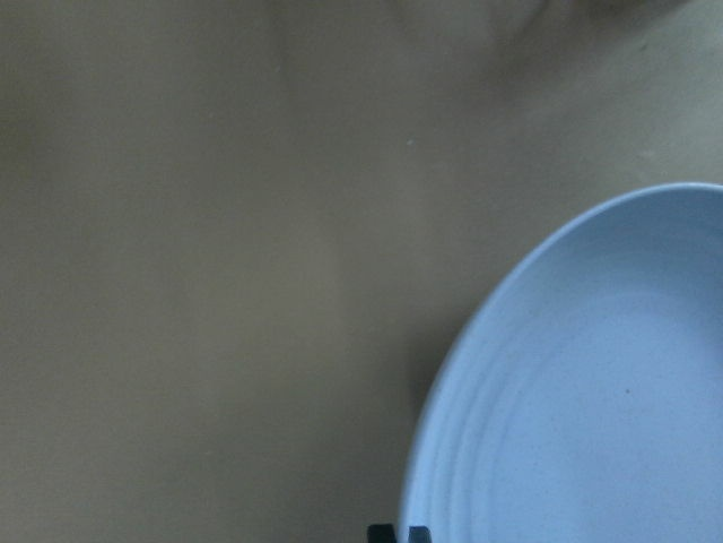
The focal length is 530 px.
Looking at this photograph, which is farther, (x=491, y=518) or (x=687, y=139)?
(x=687, y=139)

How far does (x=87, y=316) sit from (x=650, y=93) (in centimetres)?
25.0

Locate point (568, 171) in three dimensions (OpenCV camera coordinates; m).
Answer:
(0.088, -0.044, 0.225)

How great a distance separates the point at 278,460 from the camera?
0.20 meters

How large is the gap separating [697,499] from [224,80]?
9.69 inches

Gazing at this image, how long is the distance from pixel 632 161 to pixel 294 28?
0.507ft

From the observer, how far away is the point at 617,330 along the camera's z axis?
199 mm

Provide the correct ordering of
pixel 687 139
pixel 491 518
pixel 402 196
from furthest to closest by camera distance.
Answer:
1. pixel 687 139
2. pixel 402 196
3. pixel 491 518

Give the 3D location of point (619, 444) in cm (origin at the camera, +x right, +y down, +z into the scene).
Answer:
(9.8, 6.4, 19.9)

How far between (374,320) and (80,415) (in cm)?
11.0

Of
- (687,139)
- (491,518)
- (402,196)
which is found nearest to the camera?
(491,518)

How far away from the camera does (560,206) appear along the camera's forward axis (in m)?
0.22

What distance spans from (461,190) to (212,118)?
0.10 metres

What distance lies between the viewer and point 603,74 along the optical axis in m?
0.23

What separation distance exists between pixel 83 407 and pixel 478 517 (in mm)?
142

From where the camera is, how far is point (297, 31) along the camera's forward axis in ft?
0.68

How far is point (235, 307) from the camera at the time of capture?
0.642ft

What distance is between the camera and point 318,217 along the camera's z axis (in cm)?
20.3

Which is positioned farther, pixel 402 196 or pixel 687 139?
pixel 687 139

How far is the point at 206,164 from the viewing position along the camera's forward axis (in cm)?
19.7

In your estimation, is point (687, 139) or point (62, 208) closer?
point (62, 208)

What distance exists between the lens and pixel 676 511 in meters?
0.20

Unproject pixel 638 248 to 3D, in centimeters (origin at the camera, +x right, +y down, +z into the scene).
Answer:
(10.4, -1.0, 19.6)
